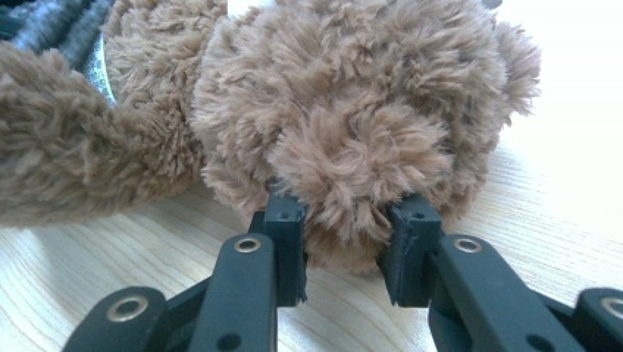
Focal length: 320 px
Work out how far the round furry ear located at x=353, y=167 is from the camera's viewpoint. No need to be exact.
Its depth is about 0.08 m.
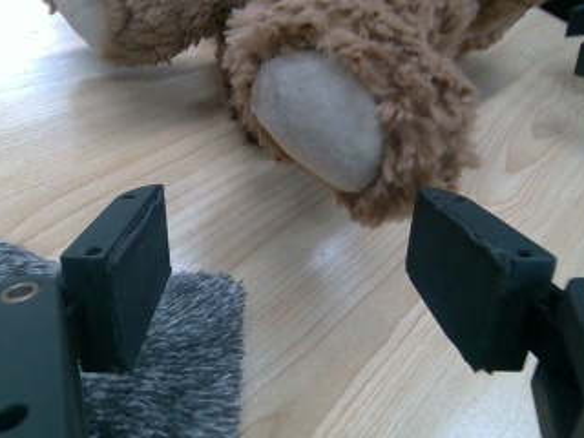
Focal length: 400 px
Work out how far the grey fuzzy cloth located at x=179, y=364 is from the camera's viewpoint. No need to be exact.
Its depth is about 0.12 m.
